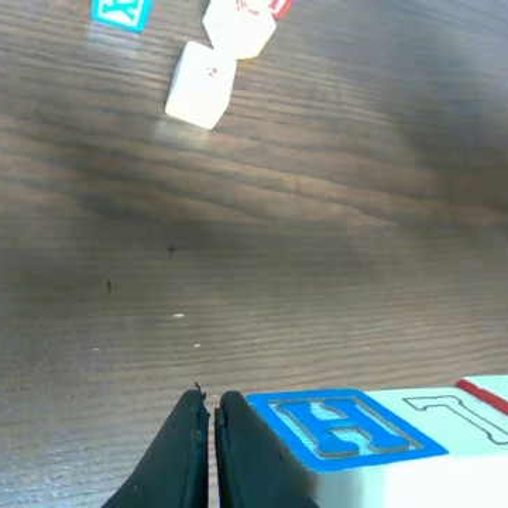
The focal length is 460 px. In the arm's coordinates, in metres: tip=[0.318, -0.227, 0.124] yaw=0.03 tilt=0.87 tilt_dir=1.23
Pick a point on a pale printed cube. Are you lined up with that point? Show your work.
Pale printed cube: pixel (206, 65)
Spot straight below the gripper: (95, 415)
Offset right in the image ≈ 0.035 m
Offset up in the image ≈ 0.178 m
Image right, in the arm's axes = (cos(yaw), sin(yaw)) = (cos(0.03), sin(0.03)) = (1.000, 0.030)
Image up, in the arm's axes = (-sin(yaw), cos(yaw)) = (-0.030, 1.000)
Move = offset right · image right + offset up · image up = 0.035 · (1.000, 0.030) + 0.178 · (-0.030, 1.000) = (0.030, 0.179) m
Target = tip + move = (0.318, -0.227) + (0.030, 0.179) = (0.348, -0.048) m
Length of the move = √(0.030² + 0.179²) = 0.181 m
Lined up (within 0.02 m)? 0.181 ≥ 0.02, so no
